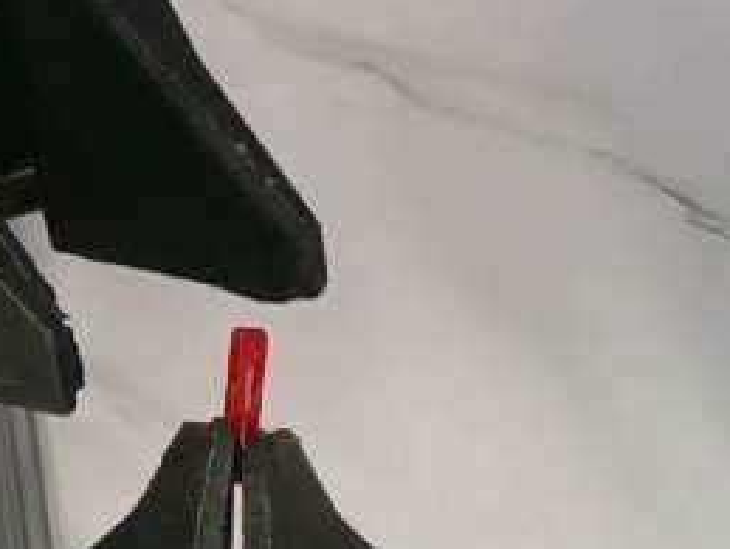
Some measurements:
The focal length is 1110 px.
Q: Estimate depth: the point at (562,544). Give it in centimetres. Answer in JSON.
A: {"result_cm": 34.4}
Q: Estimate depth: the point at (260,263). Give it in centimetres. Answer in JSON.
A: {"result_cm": 15.9}
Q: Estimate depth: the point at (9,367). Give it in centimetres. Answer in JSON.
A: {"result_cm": 14.9}
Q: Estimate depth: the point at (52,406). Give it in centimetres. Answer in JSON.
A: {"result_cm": 14.8}
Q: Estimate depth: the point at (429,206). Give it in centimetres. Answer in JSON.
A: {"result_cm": 43.9}
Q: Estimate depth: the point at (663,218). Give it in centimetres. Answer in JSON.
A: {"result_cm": 38.9}
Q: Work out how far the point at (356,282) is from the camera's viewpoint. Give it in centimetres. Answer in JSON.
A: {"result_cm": 43.6}
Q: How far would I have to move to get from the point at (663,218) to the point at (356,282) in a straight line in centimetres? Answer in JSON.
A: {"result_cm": 11.7}
